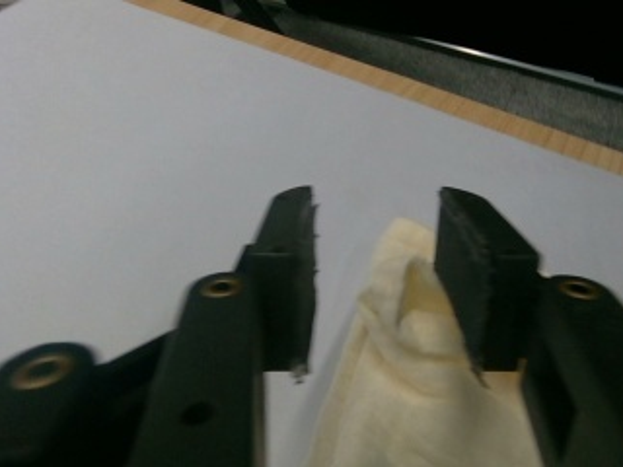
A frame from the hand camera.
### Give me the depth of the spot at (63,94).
Roughly 23.0 cm from the viewpoint.

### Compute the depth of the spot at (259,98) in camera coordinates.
Estimated at 21.9 cm.

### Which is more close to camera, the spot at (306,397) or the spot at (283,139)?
The closer one is the spot at (306,397).

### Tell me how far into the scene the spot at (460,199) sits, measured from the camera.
Maybe 10.1 cm.

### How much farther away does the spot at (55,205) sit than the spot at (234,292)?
Estimated 11.2 cm.

